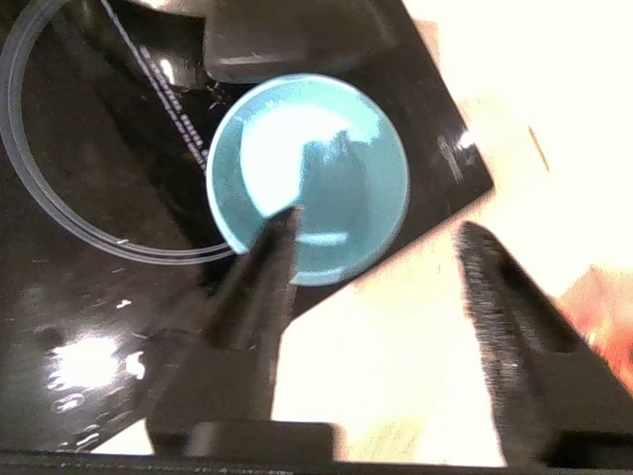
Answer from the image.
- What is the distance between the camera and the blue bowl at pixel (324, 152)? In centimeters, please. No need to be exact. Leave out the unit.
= 29
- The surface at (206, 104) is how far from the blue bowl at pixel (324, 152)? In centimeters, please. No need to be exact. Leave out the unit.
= 9
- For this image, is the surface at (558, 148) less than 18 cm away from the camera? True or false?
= false
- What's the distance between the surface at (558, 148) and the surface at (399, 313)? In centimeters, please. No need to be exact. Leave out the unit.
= 20
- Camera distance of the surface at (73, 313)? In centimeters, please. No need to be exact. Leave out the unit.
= 29
